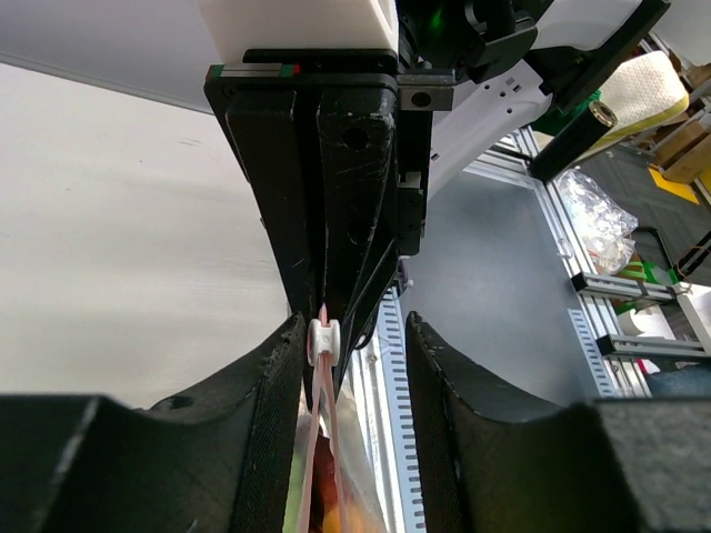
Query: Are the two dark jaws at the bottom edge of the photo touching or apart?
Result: They are apart, with a gap between them.
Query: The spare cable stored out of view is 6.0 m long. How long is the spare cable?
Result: 6.0 m
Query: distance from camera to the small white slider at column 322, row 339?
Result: 15.7 cm.
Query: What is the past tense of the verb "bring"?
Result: Brought
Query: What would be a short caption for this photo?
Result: Robot grippers at a work table
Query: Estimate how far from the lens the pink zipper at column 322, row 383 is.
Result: 16.3 cm.
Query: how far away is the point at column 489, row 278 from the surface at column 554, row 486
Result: 68.3 cm.
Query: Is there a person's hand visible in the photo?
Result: No, there isn't
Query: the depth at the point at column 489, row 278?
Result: 70.0 cm.
